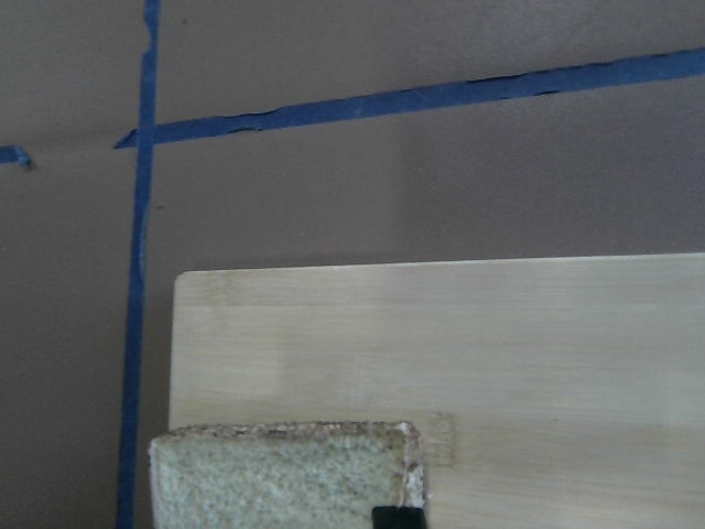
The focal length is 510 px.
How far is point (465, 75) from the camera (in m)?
0.213
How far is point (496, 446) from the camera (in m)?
0.178
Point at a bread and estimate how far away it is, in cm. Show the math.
Position in the image: (290, 474)
Edge pixels: (151, 475), (423, 475)
Size in the image = 423 − 151 = 272 px
True size ≈ 9.1 cm
Depth = focal length × true size ÷ size in the image = 510 × 9.1 ÷ 272 = 17.1 cm
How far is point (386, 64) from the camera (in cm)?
22.5
